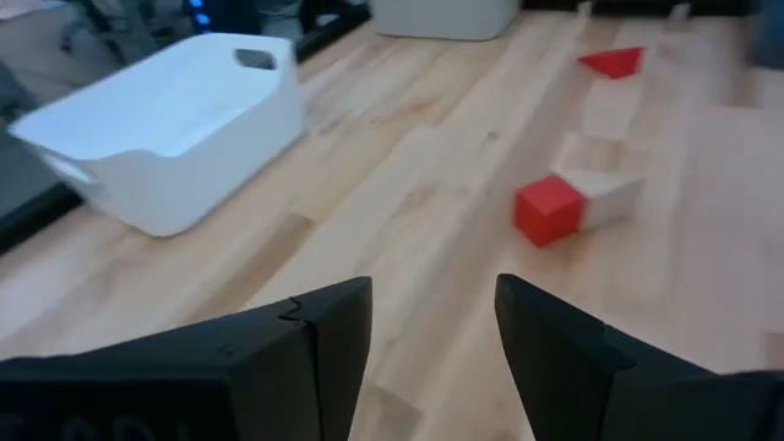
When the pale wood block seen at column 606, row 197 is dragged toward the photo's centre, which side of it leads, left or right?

Left.

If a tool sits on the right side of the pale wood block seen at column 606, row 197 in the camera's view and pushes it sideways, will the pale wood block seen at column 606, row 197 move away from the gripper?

No.

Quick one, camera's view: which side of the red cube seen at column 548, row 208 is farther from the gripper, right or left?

Right.

